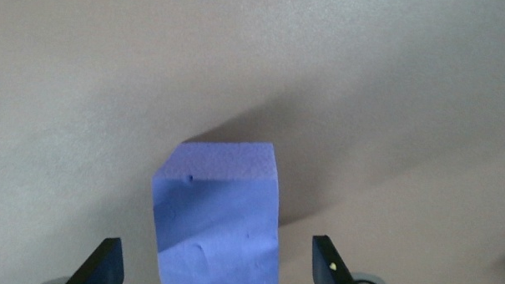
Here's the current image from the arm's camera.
Specify the displacement of the fingertips to the purple block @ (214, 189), resolved along the gripper's left-right, up-down and forward-back axes.
(1) left 0 centimetres / down 3 centimetres / back 1 centimetre
(2) left 0 centimetres / up 3 centimetres / back 1 centimetre
(2)
